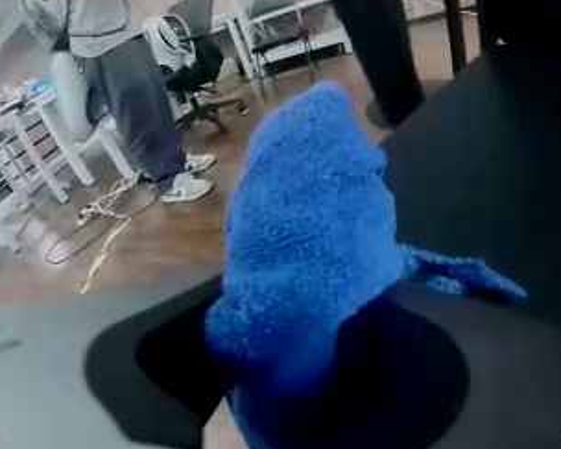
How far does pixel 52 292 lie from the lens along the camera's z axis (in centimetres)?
114.7

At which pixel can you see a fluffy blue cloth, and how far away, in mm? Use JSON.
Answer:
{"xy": [307, 215], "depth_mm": 80}

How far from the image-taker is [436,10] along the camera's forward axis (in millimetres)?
2097

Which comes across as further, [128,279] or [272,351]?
[128,279]

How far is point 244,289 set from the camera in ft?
0.275

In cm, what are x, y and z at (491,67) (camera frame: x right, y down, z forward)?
(21.9, -14.2, 21.1)

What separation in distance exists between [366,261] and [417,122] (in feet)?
0.526

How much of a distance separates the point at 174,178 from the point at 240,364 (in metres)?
1.339

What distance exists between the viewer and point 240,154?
1507 mm

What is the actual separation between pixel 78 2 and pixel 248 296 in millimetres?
1317

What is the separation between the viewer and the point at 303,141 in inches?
3.22

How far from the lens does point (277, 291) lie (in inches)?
3.18

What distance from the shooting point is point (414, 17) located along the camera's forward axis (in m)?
2.217

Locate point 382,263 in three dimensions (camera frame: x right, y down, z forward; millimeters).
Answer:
(31, 13, 86)

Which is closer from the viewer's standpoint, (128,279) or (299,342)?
(299,342)

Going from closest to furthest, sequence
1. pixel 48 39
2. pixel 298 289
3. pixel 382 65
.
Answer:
1. pixel 298 289
2. pixel 382 65
3. pixel 48 39

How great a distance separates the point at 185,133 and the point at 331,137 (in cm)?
220.4

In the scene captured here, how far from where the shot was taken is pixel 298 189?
0.081m
